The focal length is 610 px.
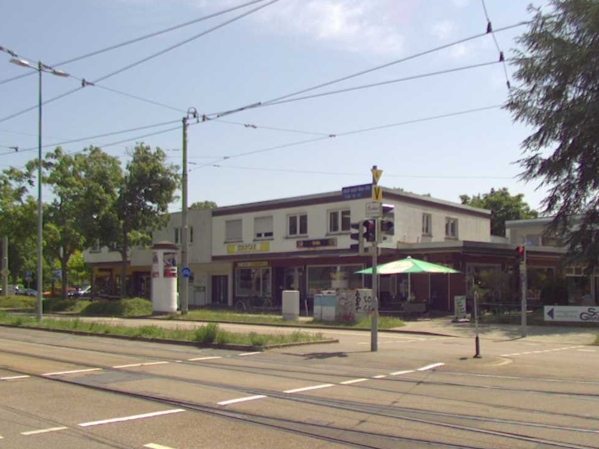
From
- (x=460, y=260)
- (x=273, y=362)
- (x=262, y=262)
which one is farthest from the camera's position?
(x=262, y=262)

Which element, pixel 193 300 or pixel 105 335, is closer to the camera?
pixel 105 335

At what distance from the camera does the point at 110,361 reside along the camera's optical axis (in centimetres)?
1323

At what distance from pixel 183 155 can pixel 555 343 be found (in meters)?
21.9

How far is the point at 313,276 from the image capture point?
4005 centimetres

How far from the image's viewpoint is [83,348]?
632 inches

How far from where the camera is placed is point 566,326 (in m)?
24.4

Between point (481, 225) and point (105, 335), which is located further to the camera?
point (481, 225)

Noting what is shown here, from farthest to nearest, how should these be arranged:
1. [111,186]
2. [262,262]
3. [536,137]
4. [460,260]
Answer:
[262,262], [111,186], [460,260], [536,137]

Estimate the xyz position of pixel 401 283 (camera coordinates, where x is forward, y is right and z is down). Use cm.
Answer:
(3485, 579, 330)

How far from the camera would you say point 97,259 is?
174ft

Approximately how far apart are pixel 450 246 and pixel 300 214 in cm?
940

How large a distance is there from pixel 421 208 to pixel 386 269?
25.8ft

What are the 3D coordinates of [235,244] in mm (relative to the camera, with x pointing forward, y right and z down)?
(41185, -4287, 1368)

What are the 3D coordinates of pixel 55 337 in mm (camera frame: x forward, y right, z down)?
(19895, -8053, 3635)

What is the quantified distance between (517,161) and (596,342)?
1505 cm

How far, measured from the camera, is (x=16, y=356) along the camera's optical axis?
14357 millimetres

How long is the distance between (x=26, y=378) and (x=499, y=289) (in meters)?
25.0

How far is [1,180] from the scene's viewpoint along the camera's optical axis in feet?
145

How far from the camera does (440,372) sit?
11524 mm

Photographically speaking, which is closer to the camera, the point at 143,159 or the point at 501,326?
the point at 501,326

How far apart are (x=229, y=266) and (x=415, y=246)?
15.3m

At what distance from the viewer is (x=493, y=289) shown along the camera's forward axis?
97.1ft
